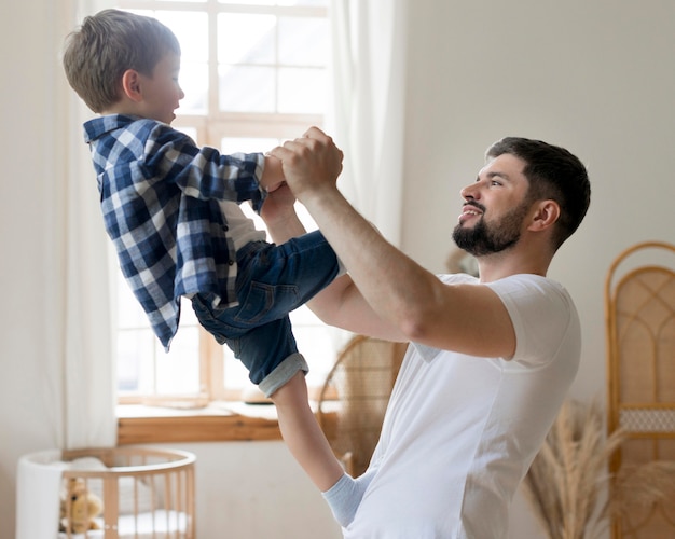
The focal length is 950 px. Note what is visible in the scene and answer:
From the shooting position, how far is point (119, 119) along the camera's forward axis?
1.48 meters

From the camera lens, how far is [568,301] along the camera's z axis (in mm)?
1560

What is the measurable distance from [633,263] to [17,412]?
2814 millimetres

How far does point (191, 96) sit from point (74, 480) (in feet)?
6.04

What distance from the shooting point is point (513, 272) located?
1.67 meters

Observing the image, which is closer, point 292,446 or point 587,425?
point 292,446

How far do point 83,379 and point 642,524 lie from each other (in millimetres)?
2469

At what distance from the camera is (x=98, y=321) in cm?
403

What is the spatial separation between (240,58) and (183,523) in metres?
2.13

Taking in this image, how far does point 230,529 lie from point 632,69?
2770 millimetres

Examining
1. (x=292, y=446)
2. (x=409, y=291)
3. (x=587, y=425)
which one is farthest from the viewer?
(x=587, y=425)

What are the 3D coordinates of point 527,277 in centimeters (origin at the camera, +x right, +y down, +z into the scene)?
(31, 1, 156)

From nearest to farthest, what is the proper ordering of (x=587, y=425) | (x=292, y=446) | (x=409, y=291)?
(x=409, y=291) < (x=292, y=446) < (x=587, y=425)

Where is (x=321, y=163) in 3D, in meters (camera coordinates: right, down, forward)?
(-0.02, -0.14, 1.27)

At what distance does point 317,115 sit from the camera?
14.8 feet

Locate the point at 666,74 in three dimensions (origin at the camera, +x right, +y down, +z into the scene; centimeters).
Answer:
(153, -90, 443)

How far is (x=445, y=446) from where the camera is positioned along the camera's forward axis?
1504 mm

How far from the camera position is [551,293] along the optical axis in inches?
60.3

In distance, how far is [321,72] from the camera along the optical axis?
14.8ft

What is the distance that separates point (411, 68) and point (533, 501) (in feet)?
6.39

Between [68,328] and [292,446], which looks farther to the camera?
[68,328]

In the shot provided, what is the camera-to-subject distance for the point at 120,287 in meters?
4.28

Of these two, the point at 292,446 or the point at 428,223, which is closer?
the point at 292,446
